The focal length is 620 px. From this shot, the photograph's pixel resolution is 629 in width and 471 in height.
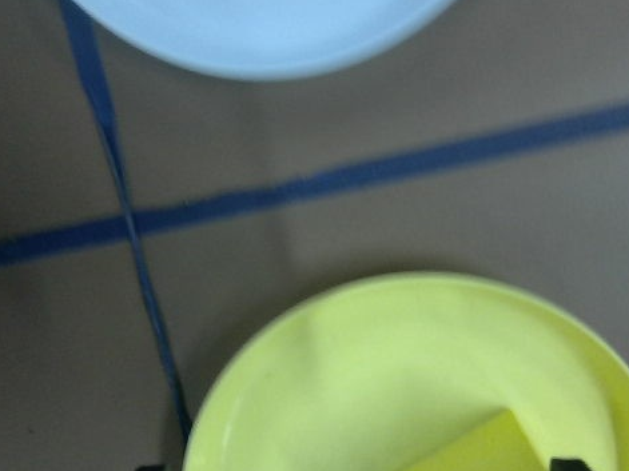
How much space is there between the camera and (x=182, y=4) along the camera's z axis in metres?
0.237

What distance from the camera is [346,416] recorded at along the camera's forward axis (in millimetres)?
266

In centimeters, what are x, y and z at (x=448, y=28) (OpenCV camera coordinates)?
(5.2, -8.0, 24.1)

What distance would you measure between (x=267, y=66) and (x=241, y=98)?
0.018 metres

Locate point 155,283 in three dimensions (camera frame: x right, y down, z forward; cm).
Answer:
(-6.7, 2.0, 26.0)

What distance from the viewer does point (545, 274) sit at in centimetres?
25.8

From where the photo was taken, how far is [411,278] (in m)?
0.251

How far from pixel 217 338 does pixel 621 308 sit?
17.2 cm

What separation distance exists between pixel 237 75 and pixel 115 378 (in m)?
0.138

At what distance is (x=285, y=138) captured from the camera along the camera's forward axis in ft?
0.816

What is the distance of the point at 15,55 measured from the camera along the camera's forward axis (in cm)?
24.3

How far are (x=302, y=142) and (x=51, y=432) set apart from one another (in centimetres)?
16.9

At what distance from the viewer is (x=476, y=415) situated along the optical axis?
26.5cm

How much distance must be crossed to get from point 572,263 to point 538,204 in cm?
2.9

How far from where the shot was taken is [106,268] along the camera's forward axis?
258 millimetres

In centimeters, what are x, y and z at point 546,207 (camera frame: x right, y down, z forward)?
(9.5, -1.1, 25.3)

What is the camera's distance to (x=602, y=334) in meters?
0.263

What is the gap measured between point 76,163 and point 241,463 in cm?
14.7
